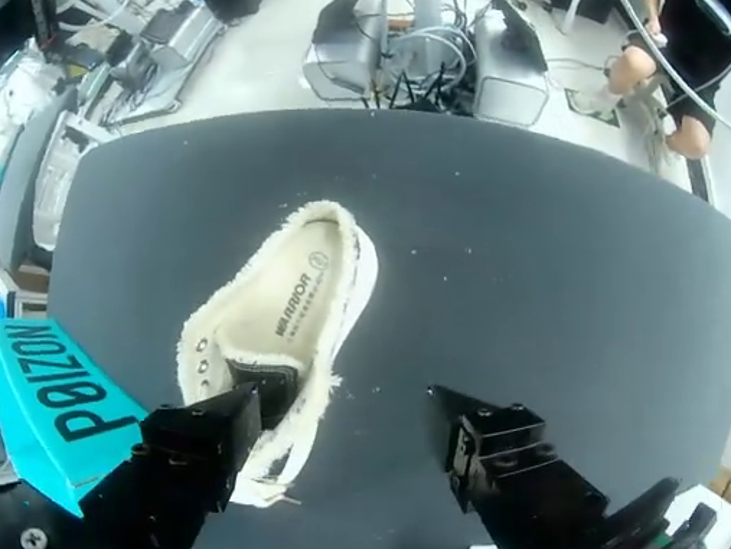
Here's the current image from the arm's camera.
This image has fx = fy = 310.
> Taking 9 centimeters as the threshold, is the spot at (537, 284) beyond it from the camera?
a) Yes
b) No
a
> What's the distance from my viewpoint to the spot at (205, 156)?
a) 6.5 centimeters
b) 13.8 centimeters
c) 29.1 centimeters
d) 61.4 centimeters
c
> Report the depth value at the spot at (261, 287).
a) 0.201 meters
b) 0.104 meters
a
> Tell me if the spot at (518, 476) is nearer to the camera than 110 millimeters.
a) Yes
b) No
a
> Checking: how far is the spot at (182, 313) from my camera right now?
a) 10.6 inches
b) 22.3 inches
a
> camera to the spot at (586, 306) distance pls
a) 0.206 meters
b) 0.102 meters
a
